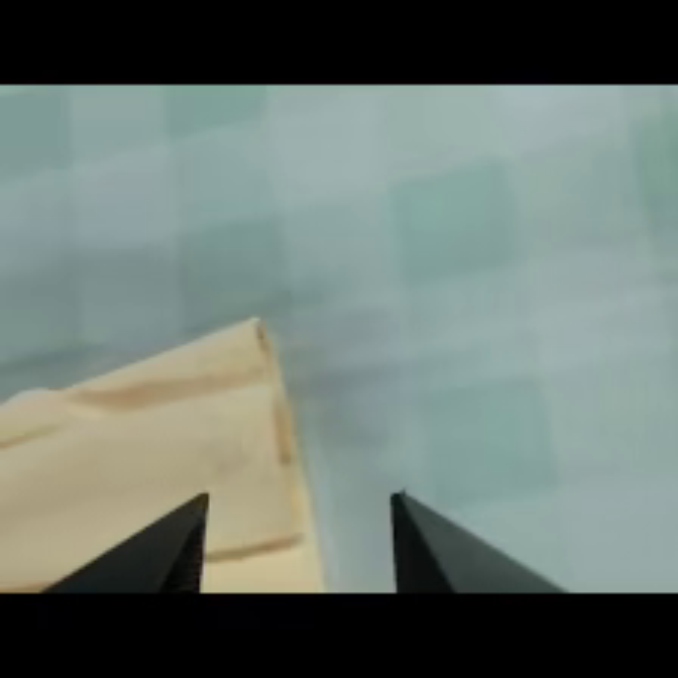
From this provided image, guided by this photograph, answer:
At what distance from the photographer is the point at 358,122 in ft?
0.797

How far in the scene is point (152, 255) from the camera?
9.91 inches

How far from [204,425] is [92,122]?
127mm

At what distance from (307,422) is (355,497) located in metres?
0.029

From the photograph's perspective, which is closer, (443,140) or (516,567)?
(516,567)

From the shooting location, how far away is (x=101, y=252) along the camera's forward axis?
0.257 m

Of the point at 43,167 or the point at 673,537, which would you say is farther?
the point at 43,167

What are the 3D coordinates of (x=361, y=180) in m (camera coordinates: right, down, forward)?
(0.023, -0.068, 0.239)

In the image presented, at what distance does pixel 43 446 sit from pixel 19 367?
1.25 inches

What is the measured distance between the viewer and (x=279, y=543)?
0.747 ft

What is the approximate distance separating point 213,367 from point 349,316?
0.050 m

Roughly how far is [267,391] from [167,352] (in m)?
0.039

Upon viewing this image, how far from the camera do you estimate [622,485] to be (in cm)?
21.0

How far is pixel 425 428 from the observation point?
0.733 ft

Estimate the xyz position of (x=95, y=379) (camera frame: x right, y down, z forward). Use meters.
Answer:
(-0.071, 0.001, 0.249)

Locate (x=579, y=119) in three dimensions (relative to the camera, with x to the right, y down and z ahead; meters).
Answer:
(0.093, -0.084, 0.227)

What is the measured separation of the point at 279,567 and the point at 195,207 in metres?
0.130

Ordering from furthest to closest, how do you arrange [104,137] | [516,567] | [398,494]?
[104,137]
[398,494]
[516,567]

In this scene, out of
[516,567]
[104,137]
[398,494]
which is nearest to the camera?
[516,567]

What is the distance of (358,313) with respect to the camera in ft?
0.763

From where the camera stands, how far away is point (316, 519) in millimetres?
227

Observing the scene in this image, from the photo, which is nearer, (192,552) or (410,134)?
(192,552)

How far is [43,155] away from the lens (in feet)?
0.883
